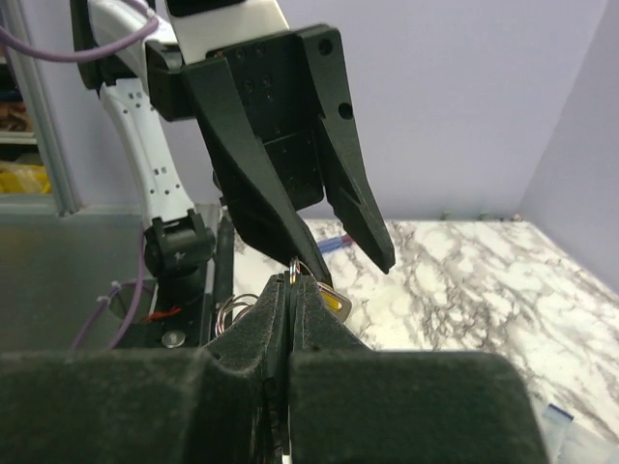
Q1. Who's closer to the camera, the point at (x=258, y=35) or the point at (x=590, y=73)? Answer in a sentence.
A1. In this photo, of the point at (x=258, y=35) and the point at (x=590, y=73), the one closer to the camera is the point at (x=258, y=35).

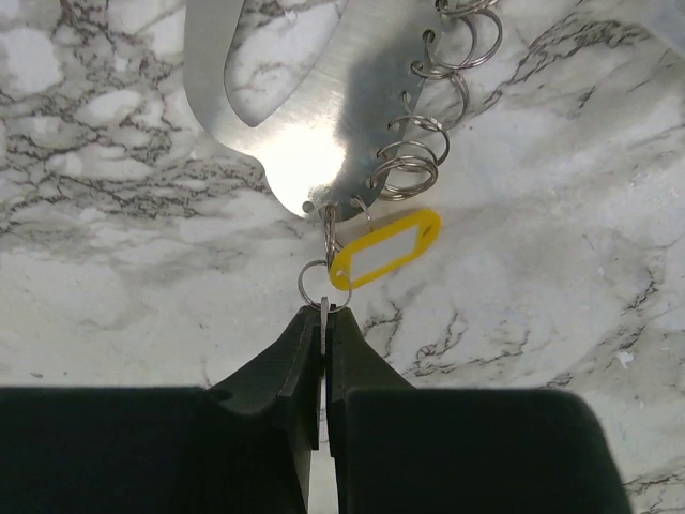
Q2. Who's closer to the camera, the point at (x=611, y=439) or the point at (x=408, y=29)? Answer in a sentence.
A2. In this photo, of the point at (x=611, y=439) and the point at (x=408, y=29), the one closer to the camera is the point at (x=408, y=29).

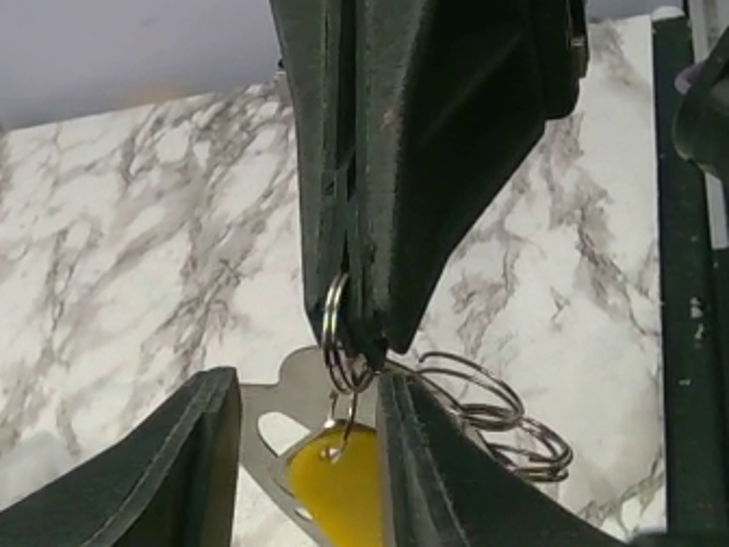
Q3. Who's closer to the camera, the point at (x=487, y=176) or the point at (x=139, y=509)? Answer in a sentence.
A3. In this photo, of the point at (x=487, y=176) and the point at (x=139, y=509), the one closer to the camera is the point at (x=139, y=509).

